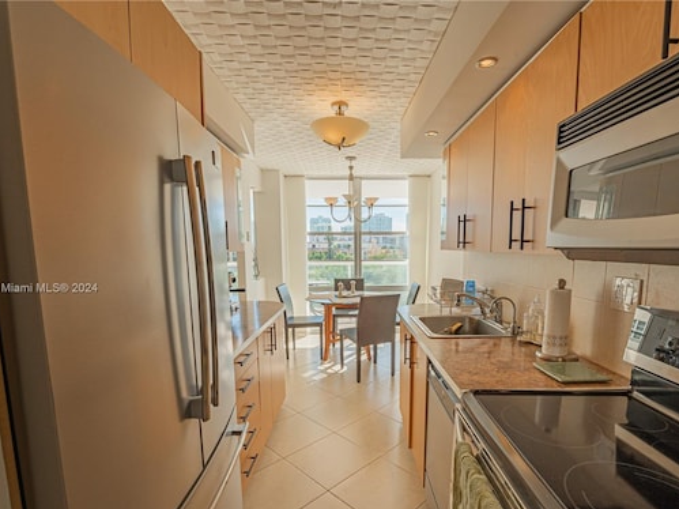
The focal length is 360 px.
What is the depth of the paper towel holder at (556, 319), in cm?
150.8
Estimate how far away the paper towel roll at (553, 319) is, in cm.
149.5
